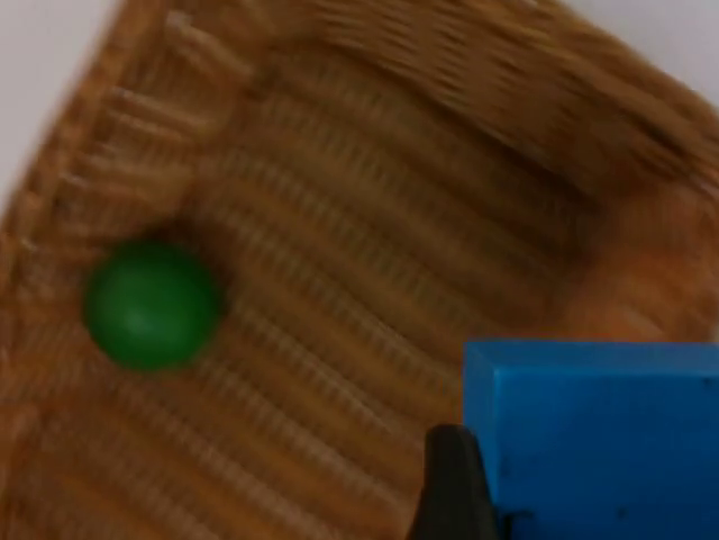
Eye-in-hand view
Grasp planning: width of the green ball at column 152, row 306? Something like 4.1 centimetres.
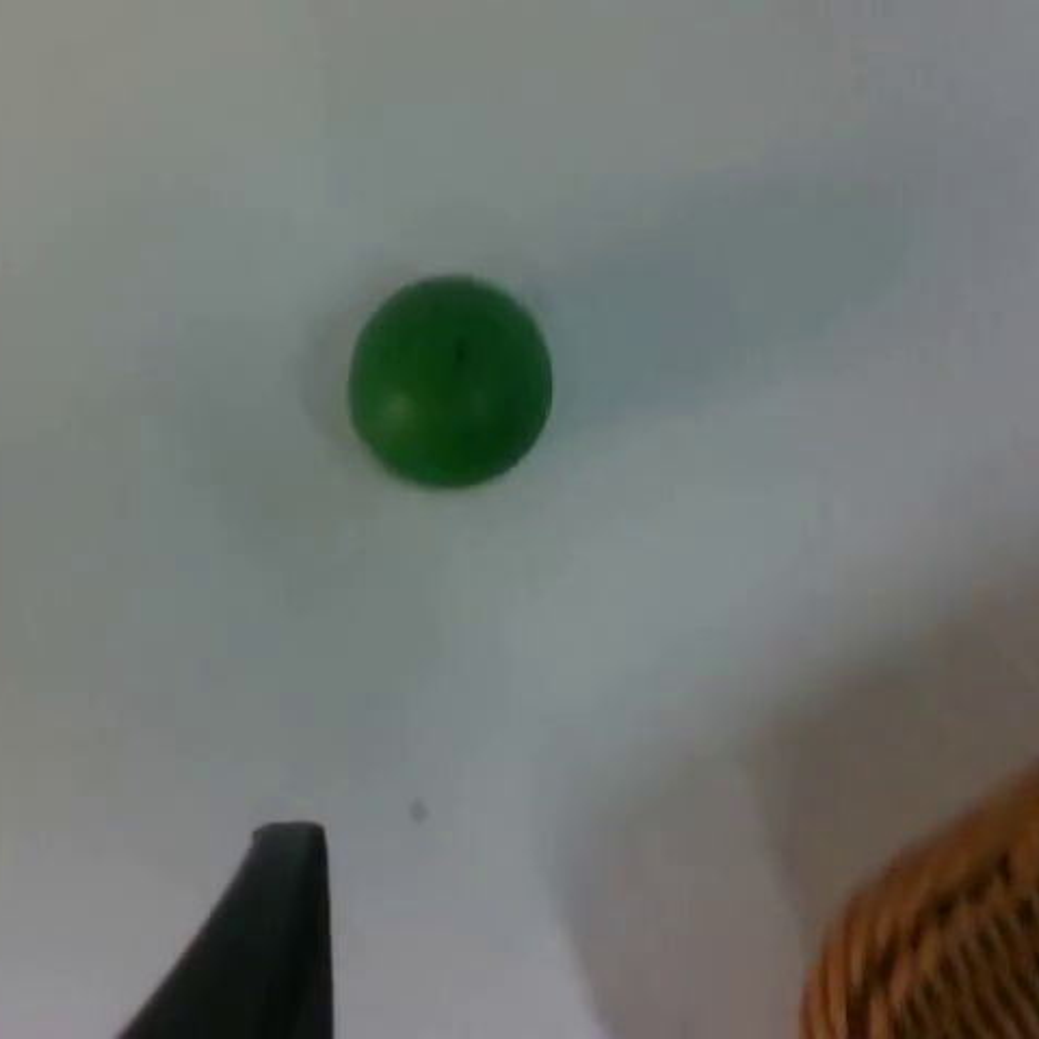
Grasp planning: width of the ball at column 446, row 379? Something like 4.2 centimetres.
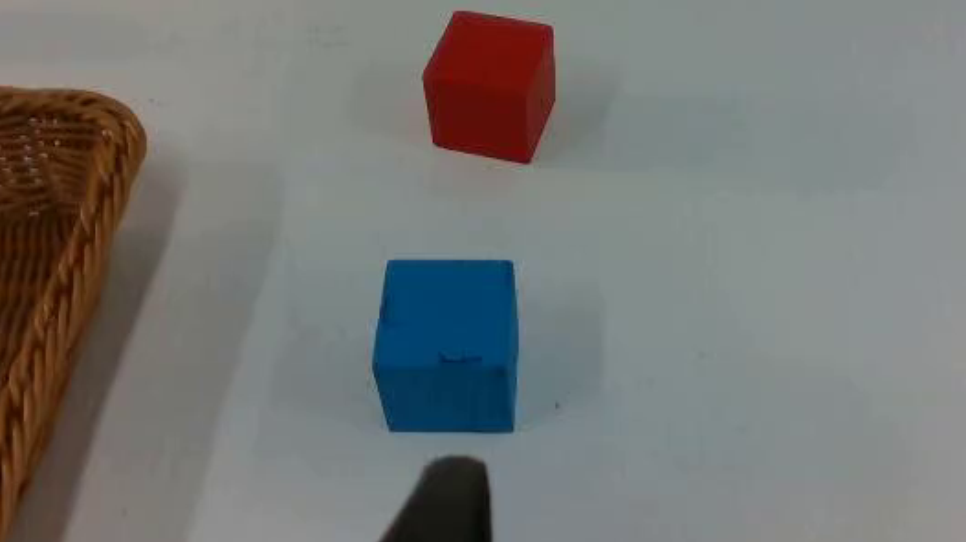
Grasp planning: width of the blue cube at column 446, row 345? Something like 5.2 centimetres.
